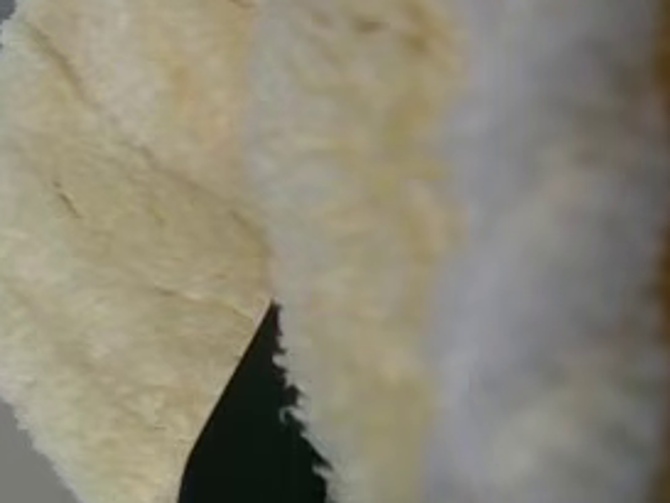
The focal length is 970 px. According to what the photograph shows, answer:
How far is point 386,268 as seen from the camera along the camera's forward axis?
64mm

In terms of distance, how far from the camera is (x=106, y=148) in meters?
0.117

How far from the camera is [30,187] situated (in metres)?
0.124

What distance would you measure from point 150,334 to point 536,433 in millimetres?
64

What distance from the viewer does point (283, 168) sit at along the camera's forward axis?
0.065 metres

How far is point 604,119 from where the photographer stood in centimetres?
6.2

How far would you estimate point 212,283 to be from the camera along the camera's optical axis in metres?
0.111

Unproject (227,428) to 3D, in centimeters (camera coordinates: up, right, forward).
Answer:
(-1.2, -0.7, 6.8)

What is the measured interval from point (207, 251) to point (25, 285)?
0.030 metres

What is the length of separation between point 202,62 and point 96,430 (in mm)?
48

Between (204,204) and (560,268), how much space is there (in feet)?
0.190

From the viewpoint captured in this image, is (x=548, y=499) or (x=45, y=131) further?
(x=45, y=131)

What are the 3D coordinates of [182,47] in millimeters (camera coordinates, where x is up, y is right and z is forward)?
(23, -17, 106)

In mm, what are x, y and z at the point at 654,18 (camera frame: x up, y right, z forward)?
(15, 21, 63)

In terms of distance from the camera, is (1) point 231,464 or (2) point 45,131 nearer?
(1) point 231,464

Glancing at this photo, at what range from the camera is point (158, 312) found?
11.5 centimetres

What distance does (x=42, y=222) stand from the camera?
0.402 ft

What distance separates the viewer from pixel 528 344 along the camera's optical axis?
0.061m

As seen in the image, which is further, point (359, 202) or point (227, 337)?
point (227, 337)
